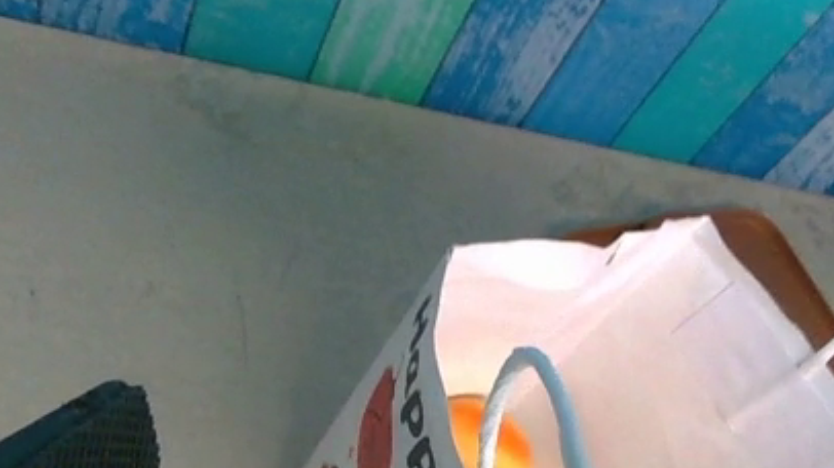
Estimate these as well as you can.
**Tell me the end-effector-frame translation to the bag at pixel column 740, row 464. I need it in millimeters. Use a full sentence.**
Your fingertips get to the bag at pixel column 740, row 464 if you move the hand 82mm to the right, 169mm down and 141mm forward.

**fingertips—the thin white loop handle at pixel column 826, row 352 distance? I need it in millimeters. Use a full sentence.**
The gap from the gripper tips to the thin white loop handle at pixel column 826, row 352 is around 205mm.

